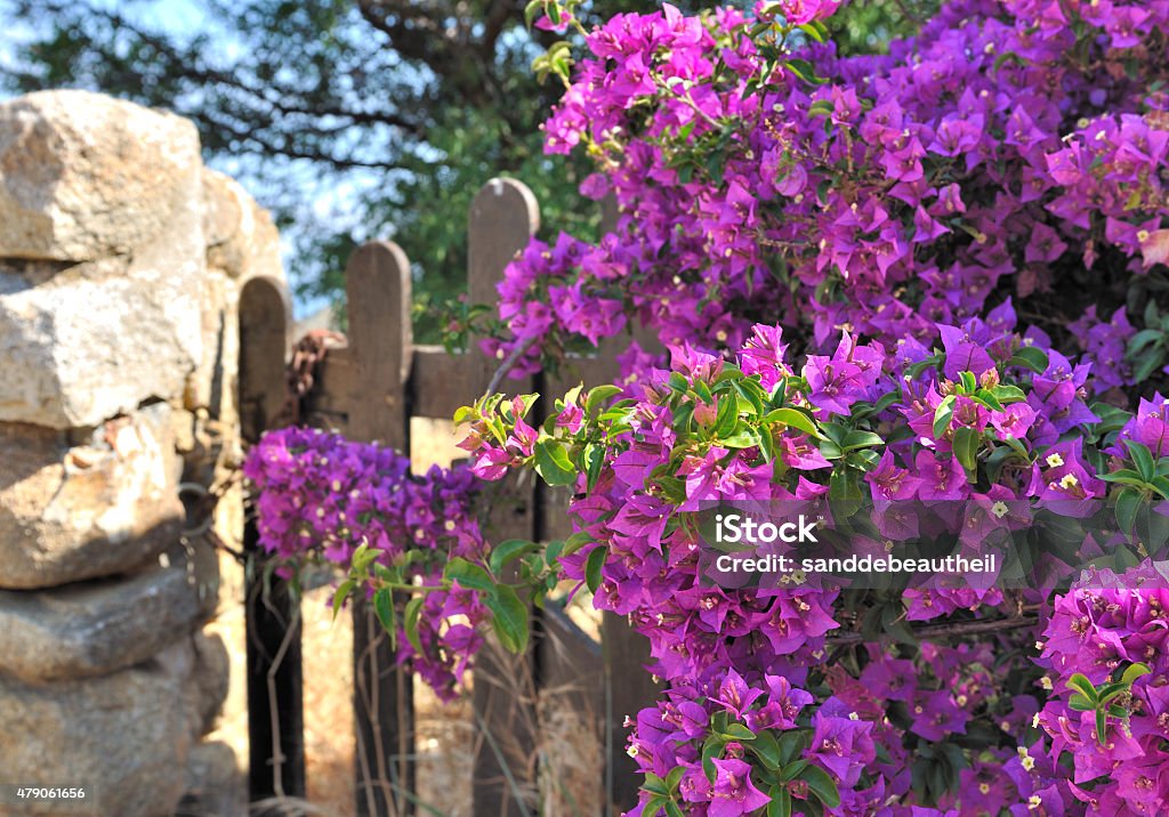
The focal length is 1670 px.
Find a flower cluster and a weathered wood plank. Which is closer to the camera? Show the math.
Flower cluster: at (381, 528), depth ≈ 201.8 cm
Weathered wood plank: at (277, 605), depth ≈ 265.0 cm
Comparison: 201.8 < 265.0
Closer: flower cluster
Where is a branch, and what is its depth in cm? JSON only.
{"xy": [948, 629], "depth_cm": 157.1}
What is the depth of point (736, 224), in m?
1.75
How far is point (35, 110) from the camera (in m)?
2.11
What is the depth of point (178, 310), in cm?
224.5
